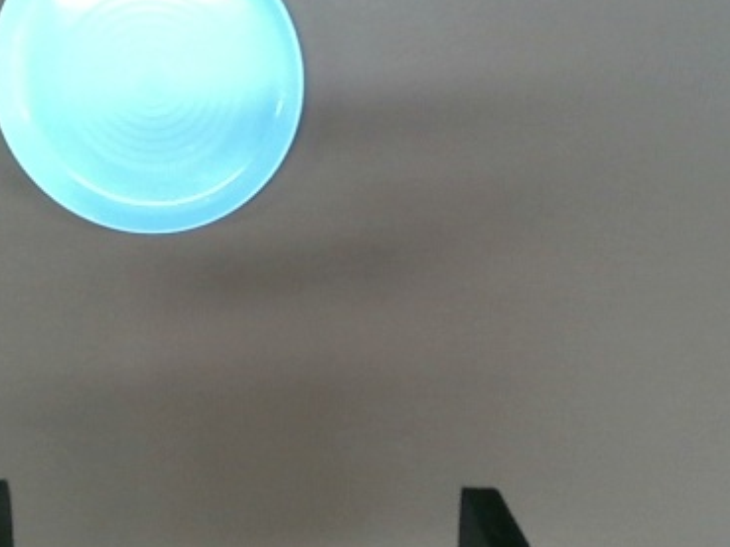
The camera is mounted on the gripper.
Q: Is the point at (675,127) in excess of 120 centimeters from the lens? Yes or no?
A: no
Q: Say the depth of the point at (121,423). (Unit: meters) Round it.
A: The distance from the camera to the point at (121,423) is 0.53 meters.
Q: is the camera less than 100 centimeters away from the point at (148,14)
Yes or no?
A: yes
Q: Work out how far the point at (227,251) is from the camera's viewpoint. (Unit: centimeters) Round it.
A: Looking through the camera, the point at (227,251) is about 50 centimeters away.
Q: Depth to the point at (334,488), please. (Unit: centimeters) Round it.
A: The camera sees the point at (334,488) at a depth of 56 centimeters.
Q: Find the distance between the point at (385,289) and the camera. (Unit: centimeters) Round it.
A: The camera sees the point at (385,289) at a depth of 52 centimeters.
